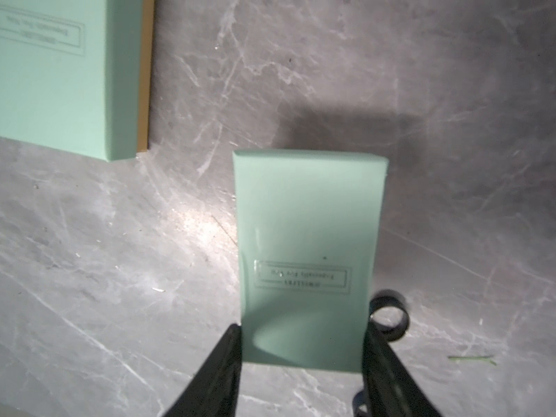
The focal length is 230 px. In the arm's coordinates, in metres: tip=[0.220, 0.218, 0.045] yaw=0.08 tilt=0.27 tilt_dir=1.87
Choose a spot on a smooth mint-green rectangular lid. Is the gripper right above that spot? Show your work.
Smooth mint-green rectangular lid: at (317, 236)
Where the gripper would land: (295, 337)
Offset right in the picture ≈ 0.007 m
Offset up in the picture ≈ 0.043 m
Picture right, in the arm's axes = (cos(yaw), sin(yaw)) = (cos(0.08), sin(0.08)) = (0.997, 0.080)
Picture up, in the arm's axes = (-sin(yaw), cos(yaw)) = (-0.080, 0.997)
Move = offset right * picture right + offset up * picture up = 0.007 * (0.997, 0.080) + 0.043 * (-0.080, 0.997) = (0.004, 0.043) m
Goal = tip + move = (0.220, 0.218) + (0.004, 0.043) = (0.224, 0.261) m
Length of the move = sqrt(0.004^2 + 0.043^2) = 0.043 m
Lined up (within 0.02 m)? 0.043 >= 0.02, so no
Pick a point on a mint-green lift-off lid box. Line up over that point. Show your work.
Mint-green lift-off lid box: at (65, 52)
Where the gripper would land: (295, 337)
Offset right in the picture ≈ -0.083 m
Offset up in the picture ≈ 0.101 m
Picture right, in the arm's axes = (cos(yaw), sin(yaw)) = (cos(0.08), sin(0.08)) = (0.997, 0.080)
Picture up, in the arm's axes = (-sin(yaw), cos(yaw)) = (-0.080, 0.997)
Move = offset right * picture right + offset up * picture up = -0.083 * (0.997, 0.080) + 0.101 * (-0.080, 0.997) = (-0.091, 0.094) m
Goal = tip + move = (0.220, 0.218) + (-0.091, 0.094) = (0.129, 0.312) m
Length of the move = sqrt((-0.091)^2 + 0.094^2) = 0.131 m
Lined up before moving (within 0.02 m)? 0.131 >= 0.02, so no
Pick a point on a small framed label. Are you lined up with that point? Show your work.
Small framed label: at (322, 278)
Where the gripper would land: (295, 337)
Offset right in the picture ≈ 0.009 m
Offset up in the picture ≈ 0.028 m
Picture right, in the arm's axes = (cos(yaw), sin(yaw)) = (cos(0.08), sin(0.08)) = (0.997, 0.080)
Picture up, in the arm's axes = (-sin(yaw), cos(yaw)) = (-0.080, 0.997)
Move = offset right * picture right + offset up * picture up = 0.009 * (0.997, 0.080) + 0.028 * (-0.080, 0.997) = (0.007, 0.029) m
Goal = tip + move = (0.220, 0.218) + (0.007, 0.029) = (0.227, 0.247) m
Length of the move = sqrt(0.007^2 + 0.029^2) = 0.030 m
Lined up (within 0.02 m)? 0.030 >= 0.02, so no
